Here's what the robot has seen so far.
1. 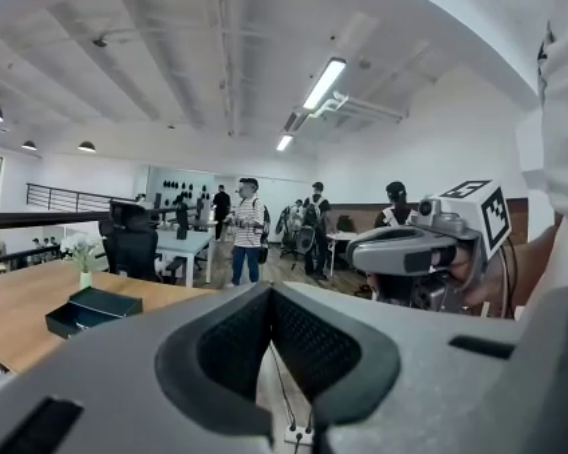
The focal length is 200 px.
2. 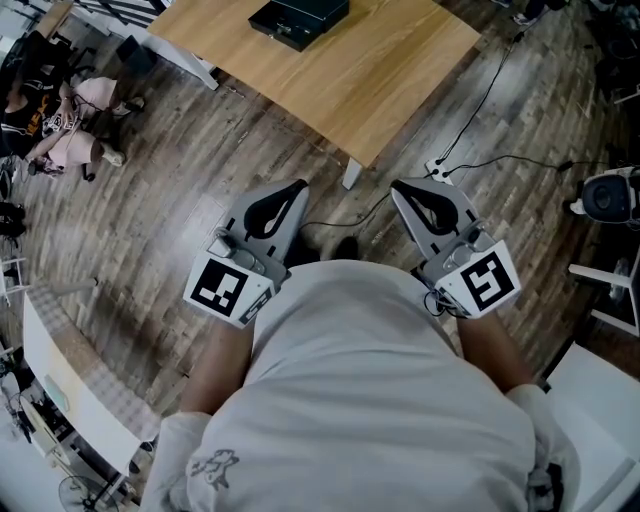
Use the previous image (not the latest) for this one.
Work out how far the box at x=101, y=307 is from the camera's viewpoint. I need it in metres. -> Its depth is about 0.54 m.
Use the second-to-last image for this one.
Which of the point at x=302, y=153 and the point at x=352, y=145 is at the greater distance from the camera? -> The point at x=302, y=153 sits farther back.
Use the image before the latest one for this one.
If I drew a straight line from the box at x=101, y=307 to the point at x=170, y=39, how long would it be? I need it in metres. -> Around 3.61 m, point to point.
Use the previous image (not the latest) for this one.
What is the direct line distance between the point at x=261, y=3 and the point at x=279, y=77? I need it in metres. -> It's about 1.46 m.
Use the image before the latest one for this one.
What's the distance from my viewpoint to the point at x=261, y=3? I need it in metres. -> Roughly 1.42 m.
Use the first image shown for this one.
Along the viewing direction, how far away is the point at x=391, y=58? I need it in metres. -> Approximately 1.92 m.
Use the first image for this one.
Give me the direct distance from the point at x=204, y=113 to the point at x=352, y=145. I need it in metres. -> Looks like 3.99 m.
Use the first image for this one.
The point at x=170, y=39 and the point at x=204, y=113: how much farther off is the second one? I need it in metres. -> 2.66 m farther.
